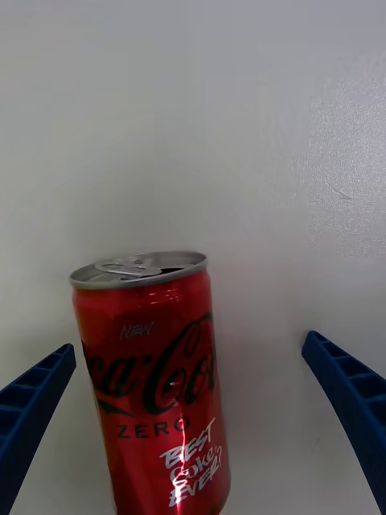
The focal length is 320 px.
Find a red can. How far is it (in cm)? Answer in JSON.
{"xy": [153, 378], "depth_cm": 10.2}
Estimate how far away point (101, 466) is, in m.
0.183
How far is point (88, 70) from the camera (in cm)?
13.8
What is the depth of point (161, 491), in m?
0.110
